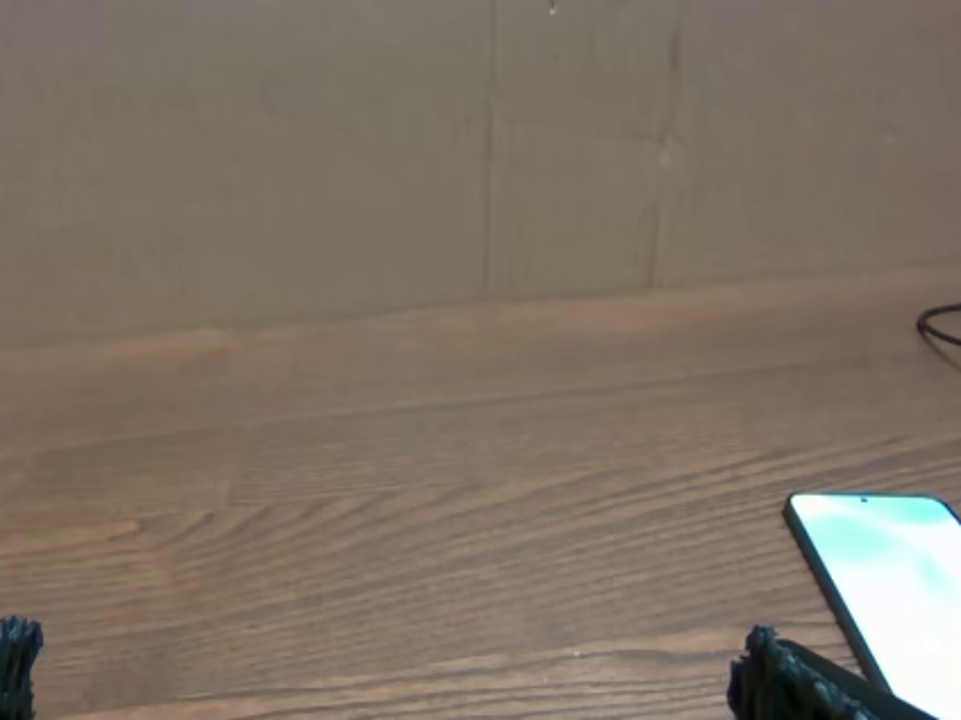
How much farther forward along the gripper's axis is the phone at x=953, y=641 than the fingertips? Close to 15.0 cm.
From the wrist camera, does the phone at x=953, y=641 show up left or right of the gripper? I'd say right.
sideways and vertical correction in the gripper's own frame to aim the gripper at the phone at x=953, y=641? You'd move 22.1 cm to the right and 13.9 cm down.
